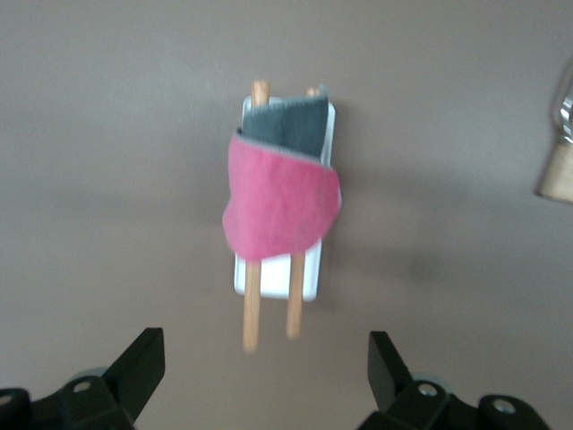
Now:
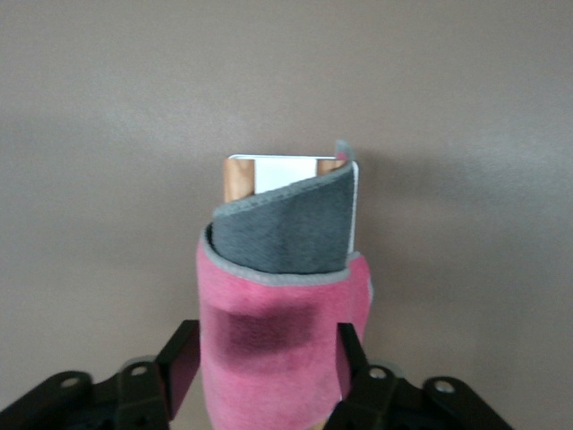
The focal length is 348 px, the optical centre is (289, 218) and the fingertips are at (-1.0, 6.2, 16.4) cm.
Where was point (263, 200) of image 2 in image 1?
[273, 107]
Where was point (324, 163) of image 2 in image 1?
[309, 89]
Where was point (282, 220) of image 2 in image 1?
[283, 120]
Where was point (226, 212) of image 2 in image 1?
[252, 114]
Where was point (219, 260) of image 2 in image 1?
[247, 137]
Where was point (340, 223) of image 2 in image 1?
[317, 130]
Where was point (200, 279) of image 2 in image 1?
[230, 157]
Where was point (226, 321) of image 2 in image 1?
[248, 176]
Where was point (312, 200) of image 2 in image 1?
[301, 111]
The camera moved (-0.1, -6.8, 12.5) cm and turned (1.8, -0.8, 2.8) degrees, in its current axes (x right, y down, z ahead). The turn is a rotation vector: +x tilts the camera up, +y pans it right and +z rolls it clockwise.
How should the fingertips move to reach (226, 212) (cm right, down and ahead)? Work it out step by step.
Same point in image 1: (252, 114)
Lens distortion: small
Corrected for the turn = (252, 114) rotated by (-1.8, 0.8, -2.8) degrees = (252, 128)
Parallax in y = 128 - 212 = -84 px
Pixels from centre = 128 - 218 = -90 px
Depth = (focal length * move down - pixels from centre * move ahead) / parallax = (348 * (-6.8) - (-90) * 12.5) / (-84) = (-2366.4 - (-1125)) / (-84) = -1241.4 / (-84) = 14.8 cm
Right of the camera = (x - centre x) * depth / focal length = (226 - 289) * 14.8 / 348 = -2.7 cm
Down from the camera = (y - centre y) * depth / focal length = (212 - 218) * 14.8 / 348 = -0.3 cm
Offset = (right, down, depth) - fingertips = (-2.7, -0.3, 14.8) - (-1.0, 6.2, 16.4) = (-1.7, -6.5, -1.6) cm
Would closing now pinch that exact spot? no
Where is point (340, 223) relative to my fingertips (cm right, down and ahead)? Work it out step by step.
Same point in image 1: (317, 130)
Lens distortion: small
Corrected for the turn = (317, 130) rotated by (-1.8, 0.8, -2.8) degrees = (318, 140)
Parallax in y = 140 - 223 = -83 px
Pixels from centre = 140 - 218 = -78 px
Depth = (focal length * move down - pixels from centre * move ahead) / parallax = (348 * (-6.8) - (-78) * 12.5) / (-83) = (-2366.4 - (-975)) / (-83) = -1391.4 / (-83) = 16.8 cm
Right of the camera = (x - centre x) * depth / focal length = (340 - 289) * 16.8 / 348 = 2.5 cm
Down from the camera = (y - centre y) * depth / focal length = (223 - 218) * 16.8 / 348 = 0.2 cm
Offset = (right, down, depth) - fingertips = (2.5, 0.2, 16.8) - (-1.0, 6.2, 16.4) = (3.5, -6.0, 0.4) cm
Would closing now pinch that exact spot? no
